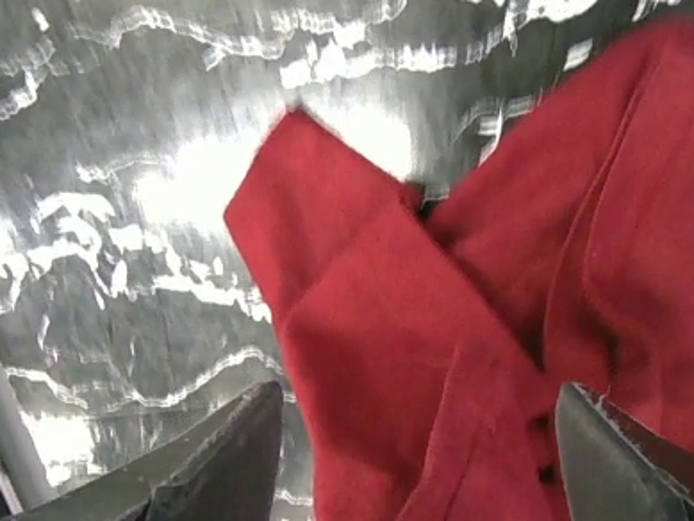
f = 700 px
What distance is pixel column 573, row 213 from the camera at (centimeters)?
25.9 centimeters

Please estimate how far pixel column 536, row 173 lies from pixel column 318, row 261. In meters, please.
0.102 meters

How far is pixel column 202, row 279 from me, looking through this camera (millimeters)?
326 millimeters

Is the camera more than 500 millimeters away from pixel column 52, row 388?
No

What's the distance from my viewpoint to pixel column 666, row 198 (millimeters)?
247 millimeters

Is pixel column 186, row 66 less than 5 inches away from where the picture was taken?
No

